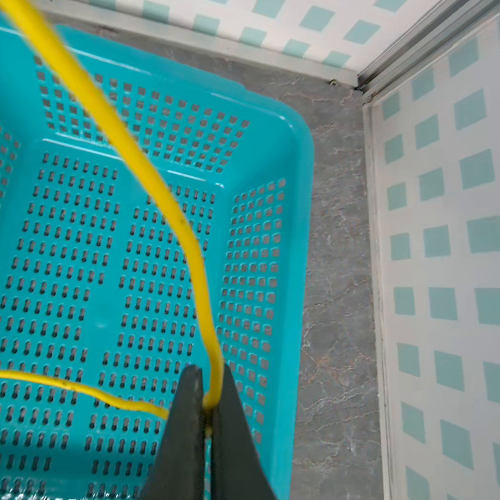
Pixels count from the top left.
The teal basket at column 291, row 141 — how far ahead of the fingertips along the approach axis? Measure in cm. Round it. 19 cm more.
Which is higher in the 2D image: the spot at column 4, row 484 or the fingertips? The fingertips are higher in the 2D image.
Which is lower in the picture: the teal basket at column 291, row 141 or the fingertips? The fingertips are lower in the picture.
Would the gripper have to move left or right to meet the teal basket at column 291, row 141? I'd say right.
